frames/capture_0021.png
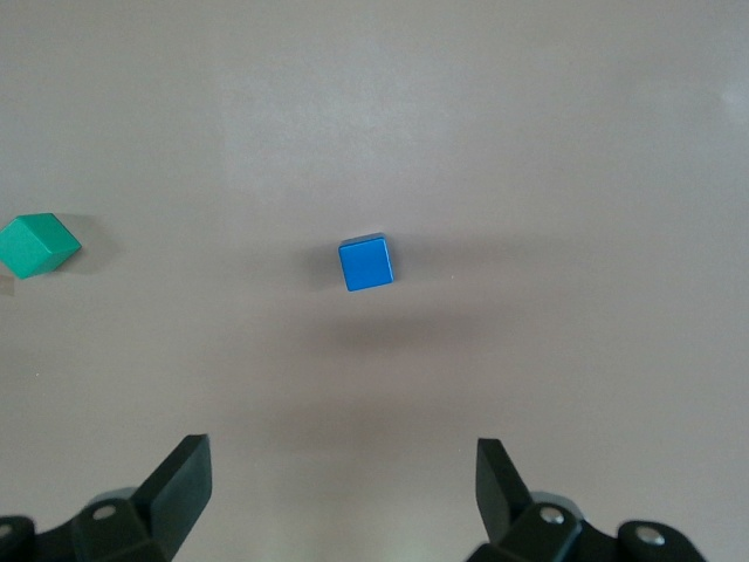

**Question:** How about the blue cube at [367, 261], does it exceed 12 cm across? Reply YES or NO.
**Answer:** NO

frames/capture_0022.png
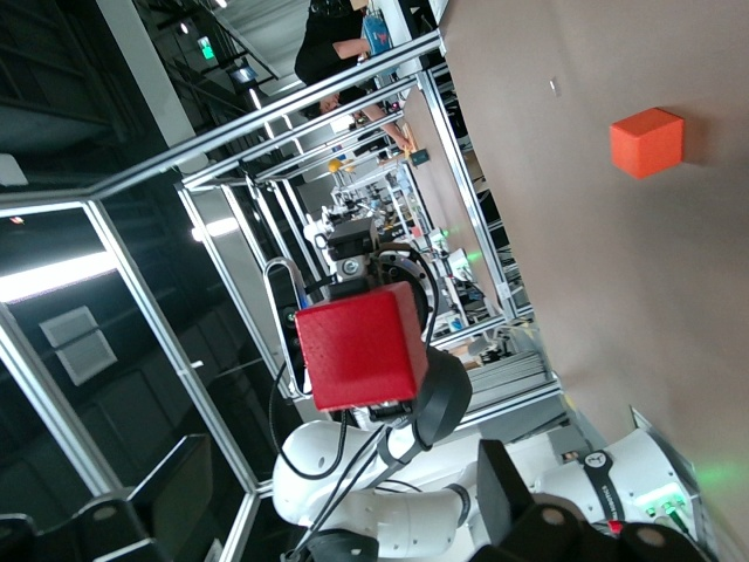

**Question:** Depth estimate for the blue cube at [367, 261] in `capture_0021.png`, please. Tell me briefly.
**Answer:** It's about 47 cm away.

